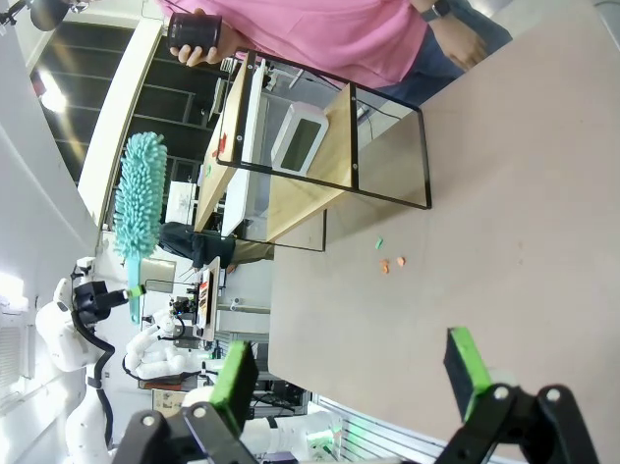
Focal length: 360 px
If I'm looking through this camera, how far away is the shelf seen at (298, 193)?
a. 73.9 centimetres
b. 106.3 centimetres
a.
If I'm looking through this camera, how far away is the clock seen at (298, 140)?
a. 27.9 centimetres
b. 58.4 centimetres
b.
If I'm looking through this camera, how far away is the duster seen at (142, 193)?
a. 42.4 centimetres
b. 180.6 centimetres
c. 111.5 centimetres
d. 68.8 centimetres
d.
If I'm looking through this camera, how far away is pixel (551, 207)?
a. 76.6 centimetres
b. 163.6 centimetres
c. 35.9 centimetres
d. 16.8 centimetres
c.
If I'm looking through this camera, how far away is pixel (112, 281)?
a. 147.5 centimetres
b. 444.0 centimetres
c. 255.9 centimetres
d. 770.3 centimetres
b.
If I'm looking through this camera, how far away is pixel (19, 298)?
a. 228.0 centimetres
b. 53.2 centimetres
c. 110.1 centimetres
a.
